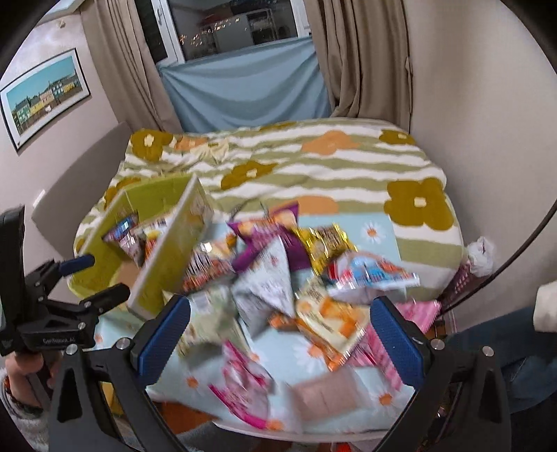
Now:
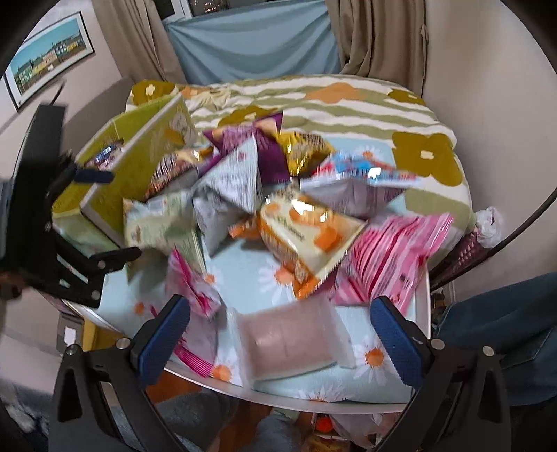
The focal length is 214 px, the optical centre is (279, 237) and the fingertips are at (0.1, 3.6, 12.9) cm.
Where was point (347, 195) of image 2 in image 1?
[362, 295]
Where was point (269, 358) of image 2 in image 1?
[314, 412]
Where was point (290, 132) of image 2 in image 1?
[309, 229]
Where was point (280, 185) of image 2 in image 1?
[303, 274]
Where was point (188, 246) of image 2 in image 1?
[233, 333]
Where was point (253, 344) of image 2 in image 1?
[301, 405]
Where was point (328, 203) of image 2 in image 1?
[348, 301]
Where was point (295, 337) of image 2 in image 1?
[331, 396]
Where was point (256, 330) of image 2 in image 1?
[303, 395]
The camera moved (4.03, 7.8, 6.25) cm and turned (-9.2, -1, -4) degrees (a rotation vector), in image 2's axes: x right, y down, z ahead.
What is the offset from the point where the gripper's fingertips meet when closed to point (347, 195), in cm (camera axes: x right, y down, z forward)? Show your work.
In image 1: (362, 295)
Lens distortion: too large to triangulate
Depth by eye ~ 19.2 cm
Right of the camera ~ 6.5 cm
Down from the camera ~ -3.9 cm
Offset = (right, down, depth) - fingertips = (6.5, -3.9, 19.2) - (0.1, 3.6, 12.9) = (6.4, -7.5, 6.3) cm
Between the fingers? no
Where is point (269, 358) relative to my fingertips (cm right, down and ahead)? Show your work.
In image 1: (314, 412)
Lens distortion: too large to triangulate
Depth by eye ~ 15.9 cm
Right of the camera ~ -0.8 cm
Down from the camera ~ 10.2 cm
Offset = (right, down, depth) - fingertips = (-0.8, 10.2, 15.9) - (0.1, 3.6, 12.9) = (-0.9, 6.6, 3.0) cm
Between the fingers? no
